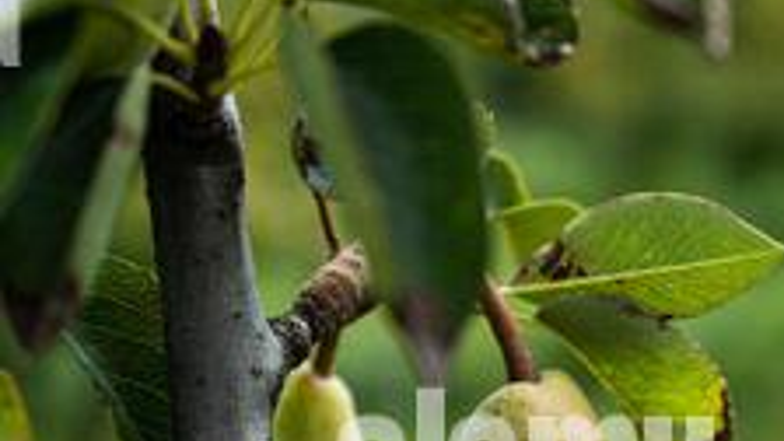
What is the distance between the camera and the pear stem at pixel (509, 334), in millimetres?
Approximately 800 mm.

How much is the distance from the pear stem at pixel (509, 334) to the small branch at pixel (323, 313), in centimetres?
They're about 6 cm apart.

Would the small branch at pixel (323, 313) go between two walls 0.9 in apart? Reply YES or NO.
YES

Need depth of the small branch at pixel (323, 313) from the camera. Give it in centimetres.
Its depth is about 76 cm.

